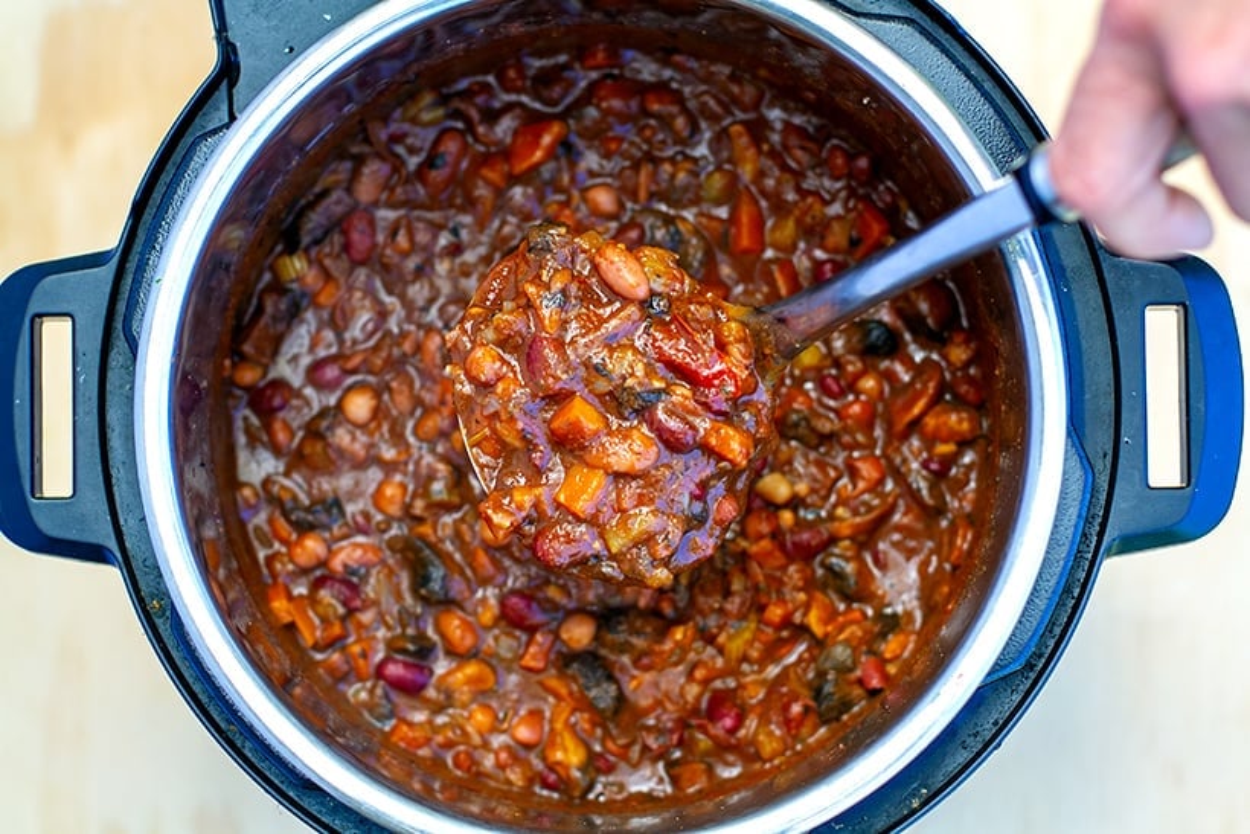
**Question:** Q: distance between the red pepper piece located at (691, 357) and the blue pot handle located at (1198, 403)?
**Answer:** 134 mm

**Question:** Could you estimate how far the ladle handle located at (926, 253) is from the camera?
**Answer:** 480 mm

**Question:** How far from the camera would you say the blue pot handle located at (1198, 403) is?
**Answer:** 525 mm

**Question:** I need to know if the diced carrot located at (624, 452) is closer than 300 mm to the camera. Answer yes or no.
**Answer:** no

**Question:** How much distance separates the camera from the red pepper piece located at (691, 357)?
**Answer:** 513 mm

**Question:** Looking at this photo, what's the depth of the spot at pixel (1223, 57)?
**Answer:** 388 mm

